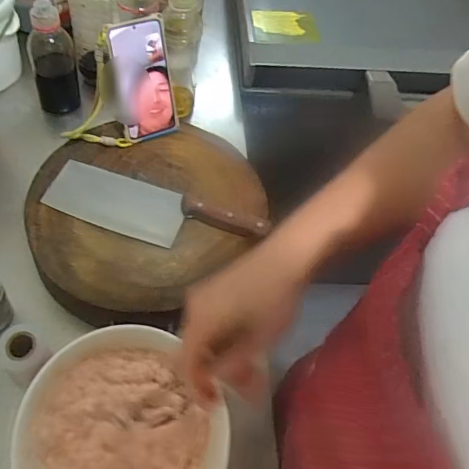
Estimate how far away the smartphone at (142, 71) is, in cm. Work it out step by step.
Edges: (131, 21), (150, 138)
Physical size across the view ~ 16.6 cm
Size in pixels = sqrt((150 - 131)**2 + (138 - 21)**2) = 119 px
Focal length ~ 470 px
Depth = focal length * physical size / size in pixels = 470 * 16.6 / 119 = 65.6 cm
